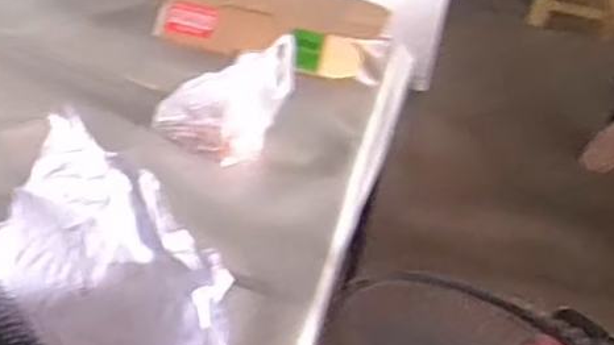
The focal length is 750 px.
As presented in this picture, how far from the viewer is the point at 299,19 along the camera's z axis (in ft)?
3.785

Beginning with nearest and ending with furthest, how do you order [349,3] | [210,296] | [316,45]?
[210,296]
[316,45]
[349,3]

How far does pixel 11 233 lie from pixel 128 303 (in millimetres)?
108

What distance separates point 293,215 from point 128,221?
277 millimetres

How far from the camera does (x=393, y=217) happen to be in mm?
2017

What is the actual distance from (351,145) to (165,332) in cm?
43.5

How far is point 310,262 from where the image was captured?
757mm

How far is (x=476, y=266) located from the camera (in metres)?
1.964

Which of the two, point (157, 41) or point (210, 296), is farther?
point (157, 41)

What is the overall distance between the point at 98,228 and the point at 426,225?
4.919 ft

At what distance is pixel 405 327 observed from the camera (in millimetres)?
788

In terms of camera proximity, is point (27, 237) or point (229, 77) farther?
point (229, 77)

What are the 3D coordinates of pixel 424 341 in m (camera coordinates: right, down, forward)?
(0.114, 0.166, 0.779)

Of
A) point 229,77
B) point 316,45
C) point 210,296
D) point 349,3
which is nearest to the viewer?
point 210,296

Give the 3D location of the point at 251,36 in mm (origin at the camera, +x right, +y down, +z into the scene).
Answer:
(-85, -207, 1119)

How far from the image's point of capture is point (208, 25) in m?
1.103

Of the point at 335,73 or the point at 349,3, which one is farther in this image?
the point at 349,3

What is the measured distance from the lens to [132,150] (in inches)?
33.37

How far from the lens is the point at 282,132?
92.9 cm

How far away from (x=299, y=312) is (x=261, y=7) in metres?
0.614

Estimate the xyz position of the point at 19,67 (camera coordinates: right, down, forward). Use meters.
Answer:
(-0.438, -0.158, 1.098)

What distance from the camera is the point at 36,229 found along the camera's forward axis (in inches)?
22.72

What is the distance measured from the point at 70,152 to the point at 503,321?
0.429 metres
